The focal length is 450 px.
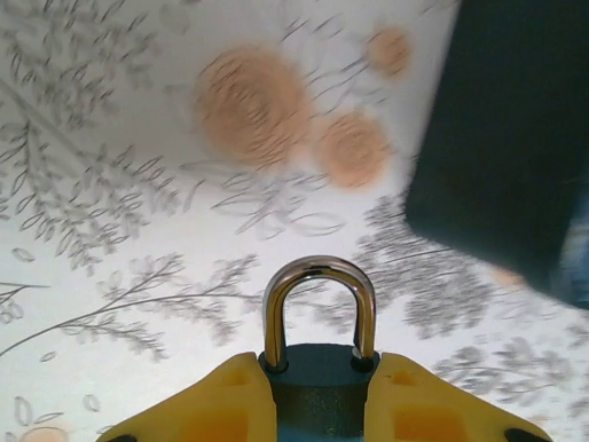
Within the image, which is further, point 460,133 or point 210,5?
point 460,133

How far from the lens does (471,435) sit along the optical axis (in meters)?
0.061

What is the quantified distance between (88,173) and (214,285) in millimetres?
56

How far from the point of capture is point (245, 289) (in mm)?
165

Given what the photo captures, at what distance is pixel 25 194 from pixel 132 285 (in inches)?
1.65

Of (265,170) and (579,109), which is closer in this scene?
(579,109)

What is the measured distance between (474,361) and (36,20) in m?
0.226

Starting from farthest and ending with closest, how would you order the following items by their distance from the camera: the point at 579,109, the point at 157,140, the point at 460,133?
1. the point at 460,133
2. the point at 157,140
3. the point at 579,109

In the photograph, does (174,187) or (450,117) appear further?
(450,117)

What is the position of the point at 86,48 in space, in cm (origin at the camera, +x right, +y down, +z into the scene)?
(-6.0, -5.0, 13.0)

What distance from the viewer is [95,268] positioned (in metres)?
0.143

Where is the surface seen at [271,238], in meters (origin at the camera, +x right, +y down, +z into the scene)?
(-0.008, 0.006, 0.165)

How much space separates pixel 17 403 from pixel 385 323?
137 millimetres

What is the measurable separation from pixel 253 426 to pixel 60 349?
104 millimetres

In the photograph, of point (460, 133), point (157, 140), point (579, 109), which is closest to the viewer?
point (579, 109)

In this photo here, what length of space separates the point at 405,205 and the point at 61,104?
129mm

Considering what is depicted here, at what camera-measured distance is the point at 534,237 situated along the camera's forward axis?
0.415 ft

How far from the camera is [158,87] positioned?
5.49 inches

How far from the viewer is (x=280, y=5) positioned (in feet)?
0.488

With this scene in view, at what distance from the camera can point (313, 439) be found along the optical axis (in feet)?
0.264

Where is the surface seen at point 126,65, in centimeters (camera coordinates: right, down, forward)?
(-5.0, -4.6, 13.5)

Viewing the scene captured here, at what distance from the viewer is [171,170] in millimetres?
146

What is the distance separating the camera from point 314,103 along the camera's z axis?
0.161 m
